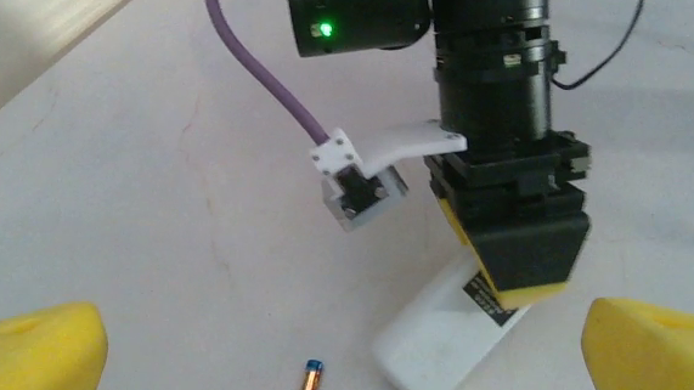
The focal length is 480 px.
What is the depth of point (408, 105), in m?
0.441
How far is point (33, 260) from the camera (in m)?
0.386
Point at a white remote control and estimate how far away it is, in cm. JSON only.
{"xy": [446, 352], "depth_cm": 27.0}
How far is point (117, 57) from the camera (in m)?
0.553
